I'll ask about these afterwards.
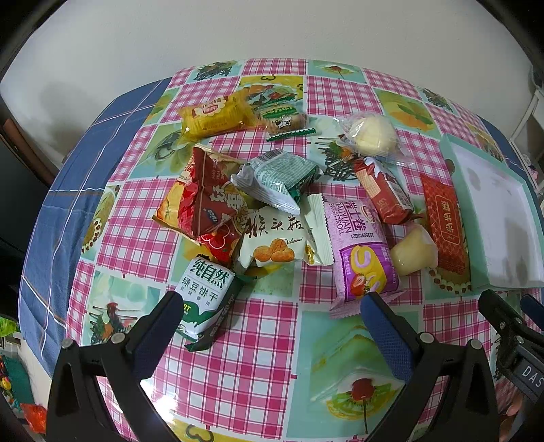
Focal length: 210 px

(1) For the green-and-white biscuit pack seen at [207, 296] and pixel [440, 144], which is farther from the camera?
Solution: pixel [440, 144]
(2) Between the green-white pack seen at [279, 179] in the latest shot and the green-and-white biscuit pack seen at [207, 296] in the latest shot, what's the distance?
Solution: 10.9 cm
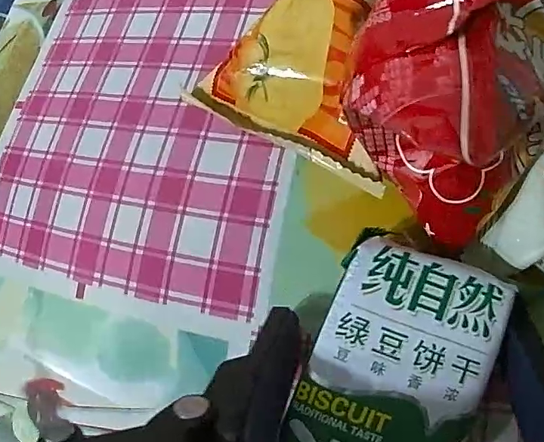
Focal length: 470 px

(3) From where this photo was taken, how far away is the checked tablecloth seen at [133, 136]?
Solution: 16.1 cm
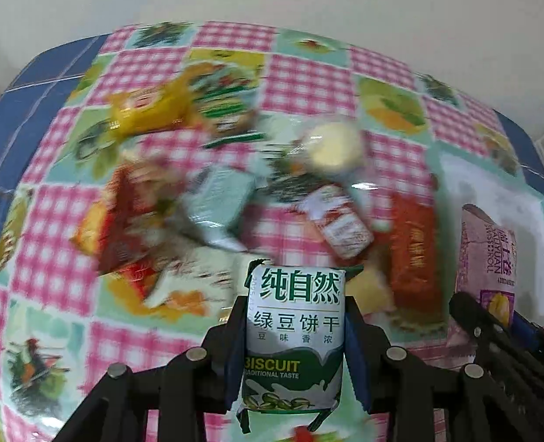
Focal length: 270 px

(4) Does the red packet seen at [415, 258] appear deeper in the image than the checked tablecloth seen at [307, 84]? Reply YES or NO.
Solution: NO
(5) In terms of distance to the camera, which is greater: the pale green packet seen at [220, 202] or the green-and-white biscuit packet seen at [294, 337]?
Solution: the pale green packet
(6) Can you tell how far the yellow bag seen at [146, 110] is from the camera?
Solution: 23.8 cm
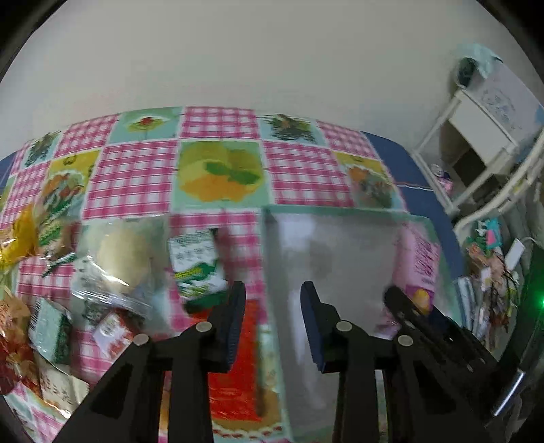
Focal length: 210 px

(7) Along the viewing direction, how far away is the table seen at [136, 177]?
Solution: 21.7 cm
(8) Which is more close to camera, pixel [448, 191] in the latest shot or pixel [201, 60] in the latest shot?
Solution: pixel [201, 60] in the latest shot
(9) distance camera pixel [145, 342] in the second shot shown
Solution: 13.9 cm
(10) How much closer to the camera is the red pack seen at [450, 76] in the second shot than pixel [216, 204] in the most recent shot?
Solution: 15.3 cm
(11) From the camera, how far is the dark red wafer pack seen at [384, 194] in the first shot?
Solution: 16.6 cm
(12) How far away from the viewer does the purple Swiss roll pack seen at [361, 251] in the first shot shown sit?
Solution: 14.3 cm
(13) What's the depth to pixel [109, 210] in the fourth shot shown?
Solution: 19.2 cm
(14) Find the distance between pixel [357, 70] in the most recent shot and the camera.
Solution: 28.7 cm
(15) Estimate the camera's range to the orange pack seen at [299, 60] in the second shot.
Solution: 12.0 cm
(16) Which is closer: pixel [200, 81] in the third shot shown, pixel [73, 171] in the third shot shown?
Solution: pixel [73, 171] in the third shot shown
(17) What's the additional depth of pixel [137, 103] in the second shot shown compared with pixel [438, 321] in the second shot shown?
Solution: 6.7 cm
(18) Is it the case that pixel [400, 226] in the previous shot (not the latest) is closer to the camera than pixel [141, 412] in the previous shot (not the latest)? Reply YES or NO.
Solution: NO
